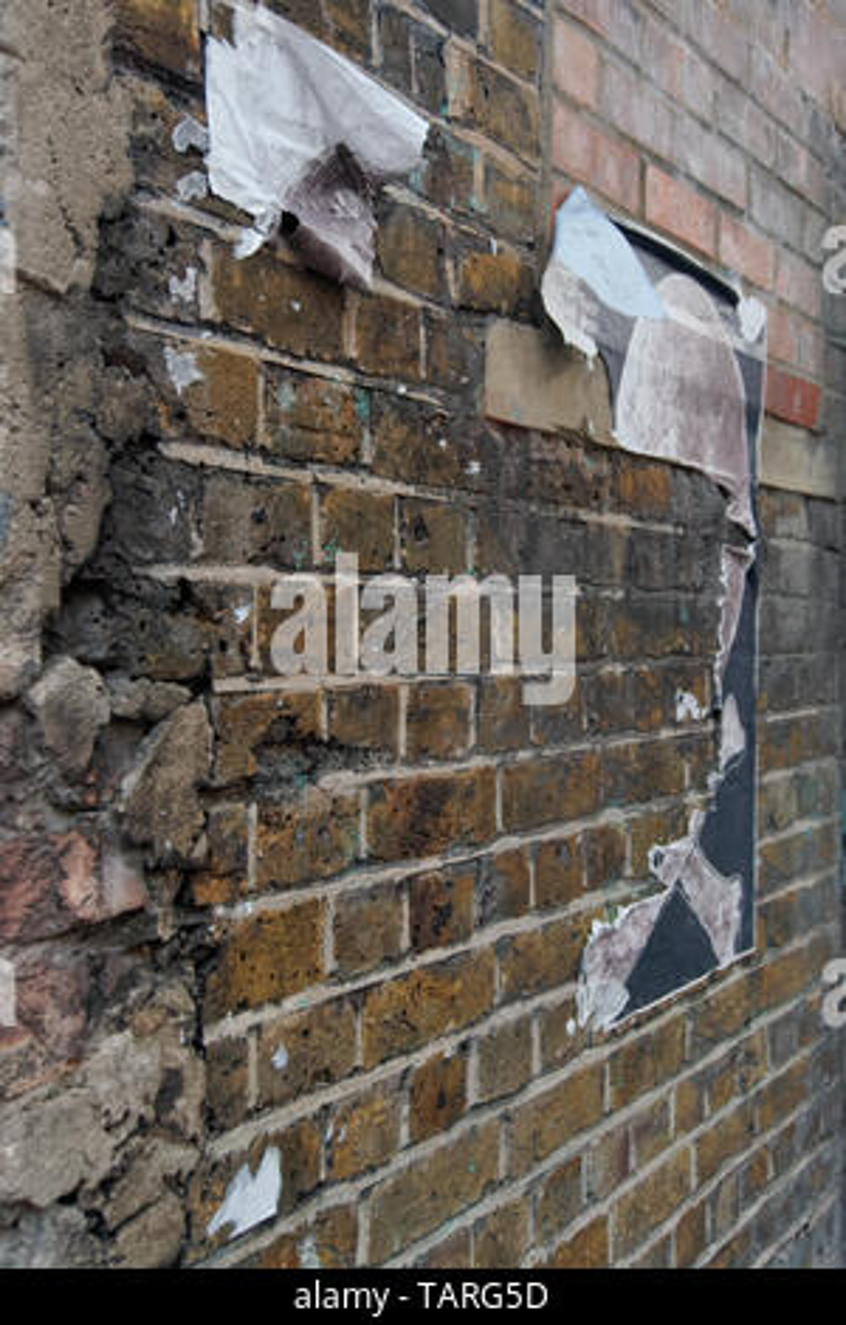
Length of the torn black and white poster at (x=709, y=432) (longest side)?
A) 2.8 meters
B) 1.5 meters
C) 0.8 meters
C
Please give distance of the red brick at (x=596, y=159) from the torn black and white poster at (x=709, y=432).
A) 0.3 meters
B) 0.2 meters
A
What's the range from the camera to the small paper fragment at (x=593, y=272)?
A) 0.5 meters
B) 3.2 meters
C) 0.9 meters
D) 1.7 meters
D
